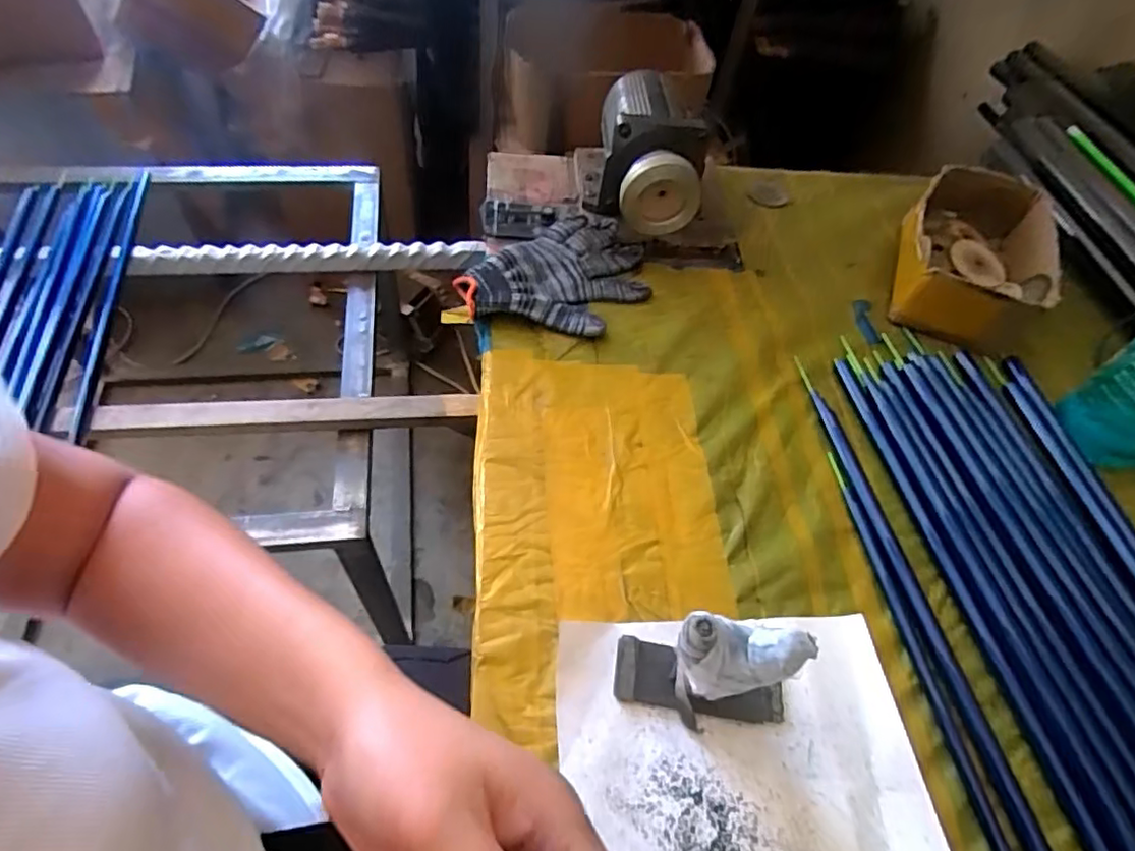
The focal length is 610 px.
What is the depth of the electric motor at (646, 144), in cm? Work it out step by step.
Opposite edges: (657, 72), (649, 239)
Real size ≈ 16.8 cm
Apparent size = √((657 − 649)² + (239 − 72)²) = 167 px
Depth = focal length × real size / apparent size = 610 × 16.8 / 167 = 61.4 cm
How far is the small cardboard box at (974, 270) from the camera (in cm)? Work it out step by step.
Opposite edges: (974, 166), (974, 350)
Real size ≈ 18.0 cm
Apparent size = 350 − 166 = 184 px
Depth = focal length × real size / apparent size = 610 × 18.0 / 184 = 59.7 cm
